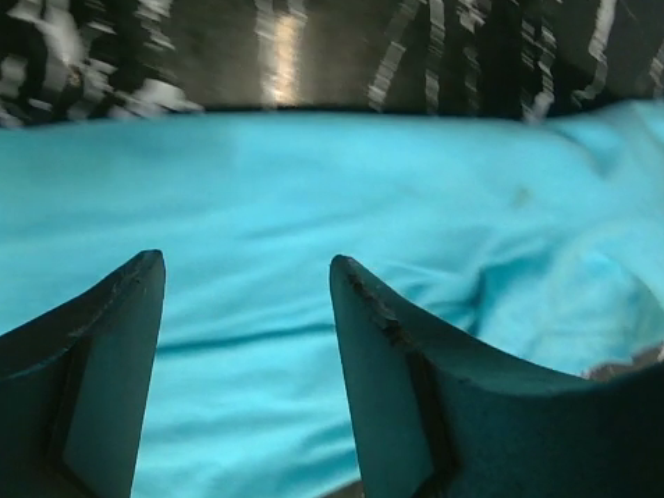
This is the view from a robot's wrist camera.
The estimated depth of the smooth cyan t-shirt located at [223, 184] from the camera is eight inches.
